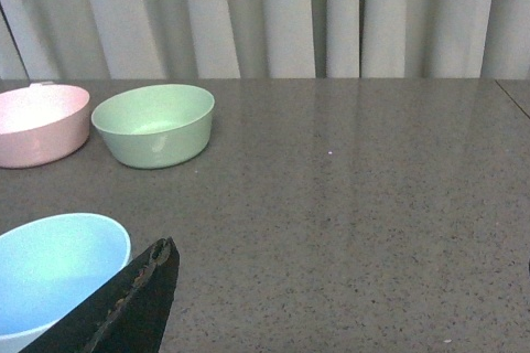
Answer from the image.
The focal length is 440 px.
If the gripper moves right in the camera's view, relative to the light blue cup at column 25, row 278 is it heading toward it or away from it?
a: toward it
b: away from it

b: away from it

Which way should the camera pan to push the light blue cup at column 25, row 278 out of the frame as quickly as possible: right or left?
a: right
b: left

a: right

